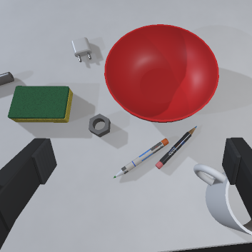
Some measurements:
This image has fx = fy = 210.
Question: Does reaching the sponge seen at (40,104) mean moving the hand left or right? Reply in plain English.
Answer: Compared with the jaws, the sponge seen at (40,104) is off to the left.

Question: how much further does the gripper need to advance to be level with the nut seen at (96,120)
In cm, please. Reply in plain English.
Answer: The forward offset of the nut seen at (96,120) from the gripper's fingertips along the approach axis is 22.9 cm.

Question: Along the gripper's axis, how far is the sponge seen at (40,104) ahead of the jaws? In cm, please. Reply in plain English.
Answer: The along-axis distance from the fingertips to the sponge seen at (40,104) works out to 23.3 cm.

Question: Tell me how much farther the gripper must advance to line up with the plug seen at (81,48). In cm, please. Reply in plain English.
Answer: For the fingertips to be even with the plug seen at (81,48), the arm must advance 33.3 cm.

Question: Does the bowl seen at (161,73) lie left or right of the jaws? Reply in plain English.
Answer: To bring the tool in line with the bowl seen at (161,73), nudge it right.

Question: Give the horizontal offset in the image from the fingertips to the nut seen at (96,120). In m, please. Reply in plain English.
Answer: The side offset from the fingertips to the nut seen at (96,120) works out to 0.091 m to the left.

